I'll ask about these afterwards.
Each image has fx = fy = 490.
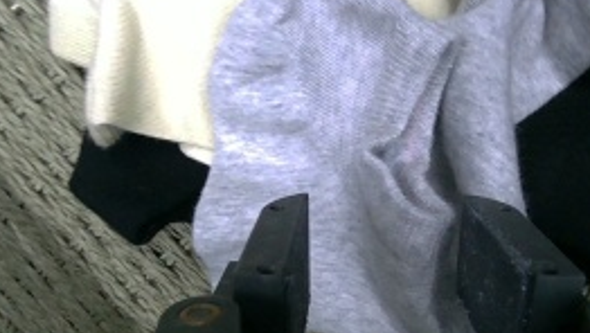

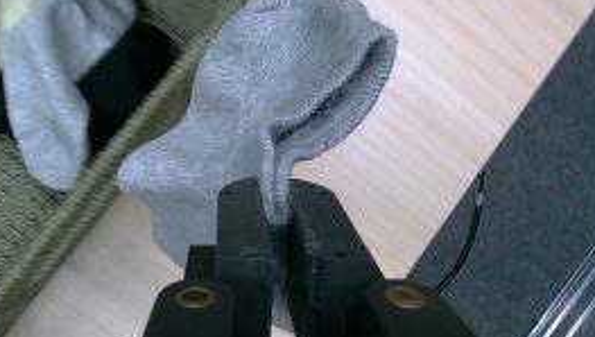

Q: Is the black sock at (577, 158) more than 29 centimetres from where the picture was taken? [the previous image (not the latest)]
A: nope
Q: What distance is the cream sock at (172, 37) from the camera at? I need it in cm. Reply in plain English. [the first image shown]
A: Around 15 centimetres.
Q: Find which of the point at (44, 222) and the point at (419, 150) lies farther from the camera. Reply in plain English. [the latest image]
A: The point at (419, 150) is farther.
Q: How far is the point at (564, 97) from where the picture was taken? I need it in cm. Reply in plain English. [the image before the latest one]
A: Its depth is about 14 centimetres.
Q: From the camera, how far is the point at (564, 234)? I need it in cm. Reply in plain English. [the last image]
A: The point at (564, 234) sits about 112 centimetres away.
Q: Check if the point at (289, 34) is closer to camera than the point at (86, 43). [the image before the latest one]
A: yep
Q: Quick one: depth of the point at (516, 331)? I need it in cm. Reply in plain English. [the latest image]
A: The depth is 109 centimetres.
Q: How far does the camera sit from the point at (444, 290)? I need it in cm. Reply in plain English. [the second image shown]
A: Estimated at 106 centimetres.
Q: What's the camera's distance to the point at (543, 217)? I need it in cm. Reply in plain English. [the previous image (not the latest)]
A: 13 centimetres from the camera.
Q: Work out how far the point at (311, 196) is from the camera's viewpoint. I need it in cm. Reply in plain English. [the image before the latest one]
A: That's 13 centimetres.
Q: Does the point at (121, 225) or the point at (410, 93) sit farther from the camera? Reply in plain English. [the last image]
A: Farther: the point at (410, 93)
